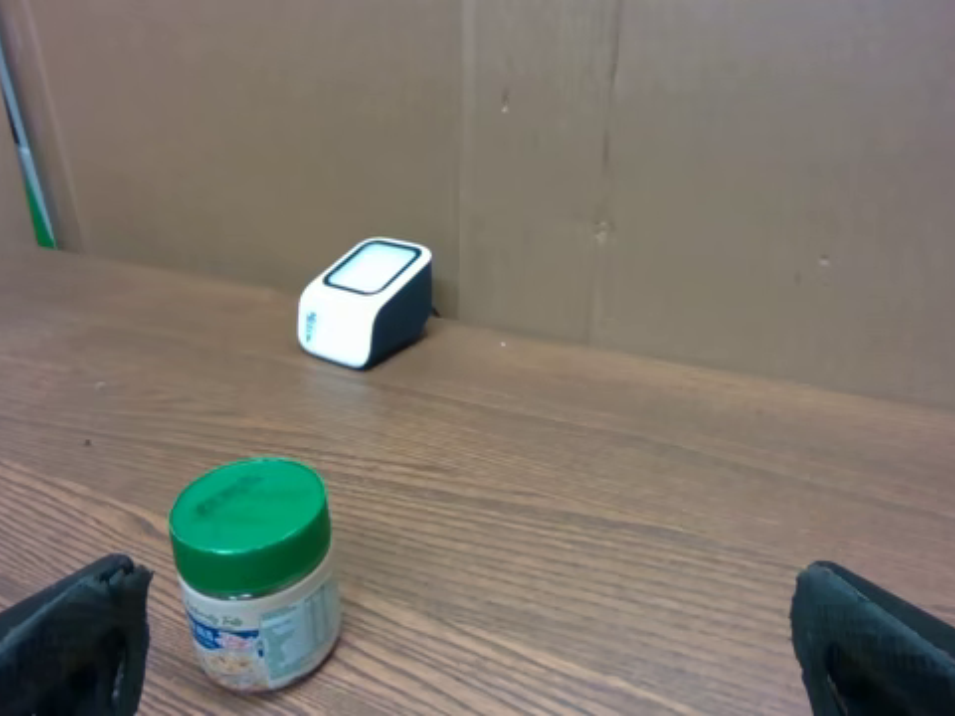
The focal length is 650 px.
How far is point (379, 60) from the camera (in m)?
0.638
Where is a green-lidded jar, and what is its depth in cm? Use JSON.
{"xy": [249, 526], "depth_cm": 26.5}
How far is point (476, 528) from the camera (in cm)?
39.3
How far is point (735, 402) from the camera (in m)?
0.545
